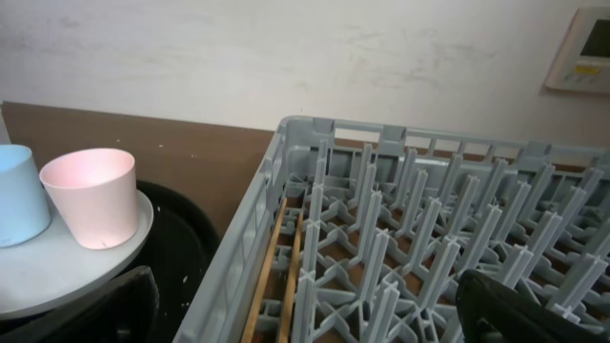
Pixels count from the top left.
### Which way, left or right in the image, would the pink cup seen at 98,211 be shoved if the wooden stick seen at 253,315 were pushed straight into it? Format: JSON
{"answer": "left"}

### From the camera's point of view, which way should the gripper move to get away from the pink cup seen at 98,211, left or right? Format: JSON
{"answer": "right"}

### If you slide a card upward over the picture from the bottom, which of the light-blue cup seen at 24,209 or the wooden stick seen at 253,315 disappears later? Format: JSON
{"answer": "the light-blue cup"}

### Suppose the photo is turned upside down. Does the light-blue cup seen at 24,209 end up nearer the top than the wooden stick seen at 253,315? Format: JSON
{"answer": "no"}

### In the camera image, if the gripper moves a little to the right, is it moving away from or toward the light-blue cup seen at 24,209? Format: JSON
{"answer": "away from"}

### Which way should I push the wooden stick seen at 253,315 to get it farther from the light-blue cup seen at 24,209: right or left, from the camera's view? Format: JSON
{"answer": "right"}

